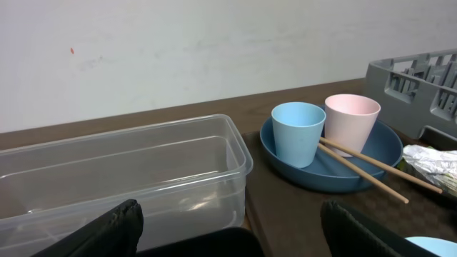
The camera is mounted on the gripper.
To bring the tool in line with the thin wooden chopstick near (389, 168), nudge it right.
The image puts the large round blue plate near (325, 177) at a depth of 28.9 centimetres.
Horizontally, the large round blue plate near (325, 177) is offset from the gripper to the right.
Counting only the direction the gripper points, the thin wooden chopstick near (389, 168) is ahead of the jaw tips by 15.5 centimetres.
